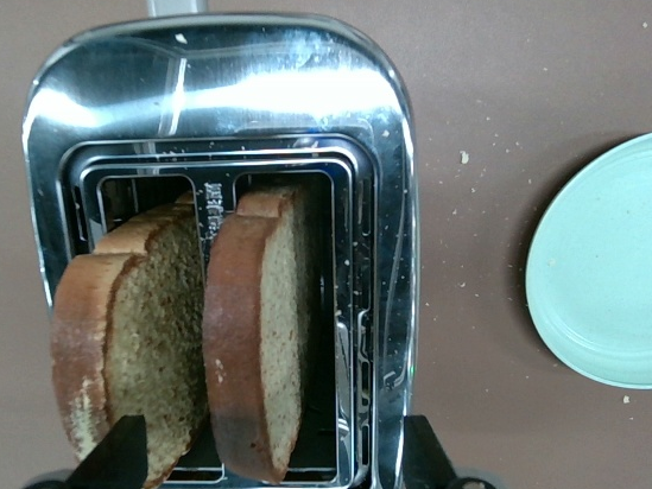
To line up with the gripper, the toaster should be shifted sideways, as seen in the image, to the right.
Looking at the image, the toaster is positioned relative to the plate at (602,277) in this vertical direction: up.
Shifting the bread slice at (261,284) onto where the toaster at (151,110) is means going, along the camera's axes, 4.1 centimetres left, 6.0 centimetres up and 1.8 centimetres forward.
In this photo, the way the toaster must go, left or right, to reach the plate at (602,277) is right.
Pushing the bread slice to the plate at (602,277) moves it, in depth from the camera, farther
